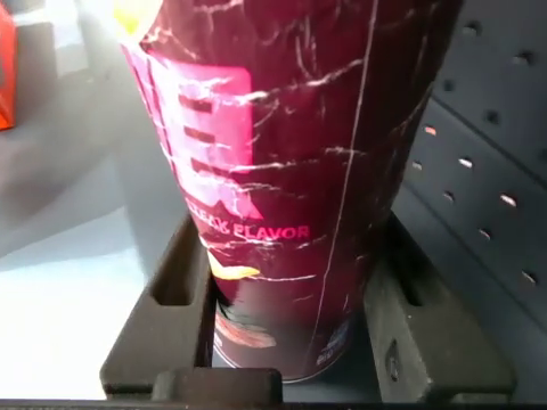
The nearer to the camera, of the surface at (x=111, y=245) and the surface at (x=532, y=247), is the surface at (x=532, y=247).
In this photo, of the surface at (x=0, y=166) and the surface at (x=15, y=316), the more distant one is the surface at (x=0, y=166).
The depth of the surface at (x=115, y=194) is 0.218 meters.
